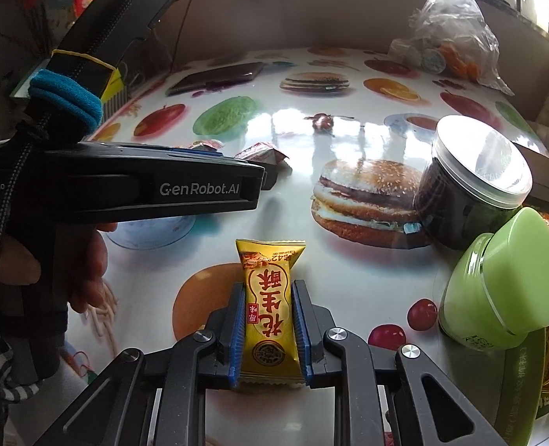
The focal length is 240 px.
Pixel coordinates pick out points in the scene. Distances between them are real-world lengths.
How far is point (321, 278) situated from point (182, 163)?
96mm

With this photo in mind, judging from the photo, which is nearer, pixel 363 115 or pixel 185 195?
pixel 185 195

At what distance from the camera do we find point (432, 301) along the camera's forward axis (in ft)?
0.36

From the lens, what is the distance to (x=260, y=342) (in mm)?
91

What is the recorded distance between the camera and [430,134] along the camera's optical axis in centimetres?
19.2

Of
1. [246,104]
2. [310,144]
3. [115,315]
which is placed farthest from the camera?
[246,104]

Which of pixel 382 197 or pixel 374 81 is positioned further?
pixel 374 81

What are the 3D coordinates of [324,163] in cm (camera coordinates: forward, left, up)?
(18.5, -4.0, 4.7)

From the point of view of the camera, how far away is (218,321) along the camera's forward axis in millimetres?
88

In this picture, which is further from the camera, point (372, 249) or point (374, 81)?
point (374, 81)

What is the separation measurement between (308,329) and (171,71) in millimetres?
646

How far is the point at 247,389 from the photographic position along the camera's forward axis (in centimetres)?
10.1

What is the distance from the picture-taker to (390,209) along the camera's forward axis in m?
0.15

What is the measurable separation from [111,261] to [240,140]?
16.0cm

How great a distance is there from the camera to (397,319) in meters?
0.11

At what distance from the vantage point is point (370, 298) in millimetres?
119

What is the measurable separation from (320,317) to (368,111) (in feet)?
0.73

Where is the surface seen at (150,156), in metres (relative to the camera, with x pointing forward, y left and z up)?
(0.062, 0.036, 0.019)

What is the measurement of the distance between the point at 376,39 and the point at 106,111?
0.60 m

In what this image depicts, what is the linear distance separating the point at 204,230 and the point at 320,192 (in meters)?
0.09

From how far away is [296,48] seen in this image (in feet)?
1.36

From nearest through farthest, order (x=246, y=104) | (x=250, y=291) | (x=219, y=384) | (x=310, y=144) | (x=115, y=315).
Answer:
(x=219, y=384), (x=250, y=291), (x=115, y=315), (x=310, y=144), (x=246, y=104)

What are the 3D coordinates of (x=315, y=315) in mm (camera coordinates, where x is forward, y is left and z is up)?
(90, -16, -37)
